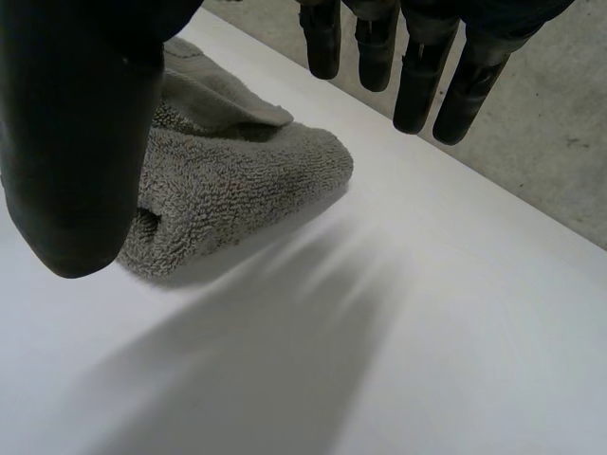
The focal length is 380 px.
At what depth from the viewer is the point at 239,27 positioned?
0.750 m

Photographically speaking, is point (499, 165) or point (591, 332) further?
point (499, 165)

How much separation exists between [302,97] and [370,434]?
48.1 centimetres

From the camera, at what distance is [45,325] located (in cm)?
15.3

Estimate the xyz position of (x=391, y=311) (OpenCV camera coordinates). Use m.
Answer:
(0.059, 0.057, 0.243)

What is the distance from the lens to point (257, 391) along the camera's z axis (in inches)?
6.51

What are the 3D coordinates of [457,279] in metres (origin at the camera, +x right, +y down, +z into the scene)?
(0.131, 0.045, 0.309)

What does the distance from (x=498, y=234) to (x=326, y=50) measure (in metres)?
0.362

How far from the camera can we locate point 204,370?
0.164 metres

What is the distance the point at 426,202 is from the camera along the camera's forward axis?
414mm

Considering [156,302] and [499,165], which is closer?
[156,302]

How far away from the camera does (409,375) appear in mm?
207

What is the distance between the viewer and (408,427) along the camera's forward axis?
0.593 ft

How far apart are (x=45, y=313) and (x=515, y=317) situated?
318mm

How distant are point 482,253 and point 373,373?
0.749 feet

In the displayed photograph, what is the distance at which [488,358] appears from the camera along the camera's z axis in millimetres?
245

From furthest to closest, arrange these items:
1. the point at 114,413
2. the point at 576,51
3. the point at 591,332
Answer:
1. the point at 576,51
2. the point at 591,332
3. the point at 114,413

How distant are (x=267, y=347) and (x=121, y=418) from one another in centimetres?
7.0

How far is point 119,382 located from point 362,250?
0.187 metres

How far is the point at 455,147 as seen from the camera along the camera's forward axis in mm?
615

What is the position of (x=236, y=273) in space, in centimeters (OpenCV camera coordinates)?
(-3.7, 2.8, 21.6)

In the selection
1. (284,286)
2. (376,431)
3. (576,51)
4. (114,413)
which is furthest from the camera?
(576,51)

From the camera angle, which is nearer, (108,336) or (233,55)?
(108,336)
